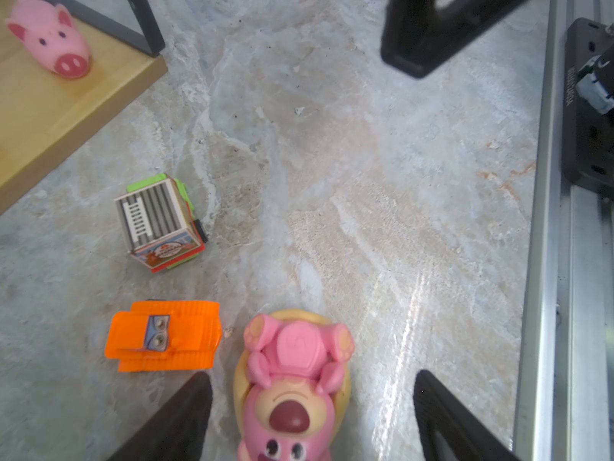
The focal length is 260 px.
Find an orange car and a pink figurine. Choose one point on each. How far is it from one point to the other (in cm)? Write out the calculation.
Orange car: pixel (166, 335), depth ≈ 11.1 cm
Pink figurine: pixel (41, 23), depth ≈ 15.5 cm
Difference across the image ≈ 18.8 cm
Depth difference = 15.5 − 11.1 = 4.4 cm
Straight-line distance = √(difference across the image² + depth difference²) = √(18.8² + 4.4²) = 19.3 cm
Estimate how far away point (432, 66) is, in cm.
7.2
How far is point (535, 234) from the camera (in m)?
0.175
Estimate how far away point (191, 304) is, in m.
0.125
